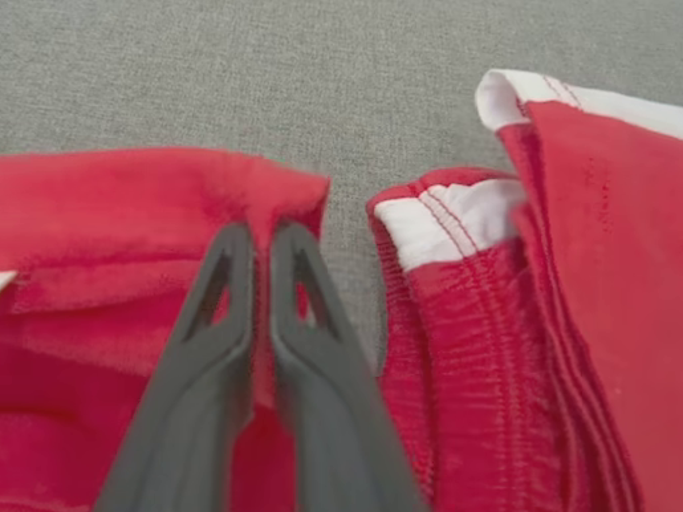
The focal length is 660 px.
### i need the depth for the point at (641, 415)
12.5 cm.

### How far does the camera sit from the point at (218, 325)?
8.1 cm.

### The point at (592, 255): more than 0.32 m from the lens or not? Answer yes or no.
No.

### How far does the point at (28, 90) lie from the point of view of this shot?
20.4 cm.

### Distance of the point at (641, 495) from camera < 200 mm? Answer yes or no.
Yes.

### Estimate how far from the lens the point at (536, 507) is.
12.7 cm.

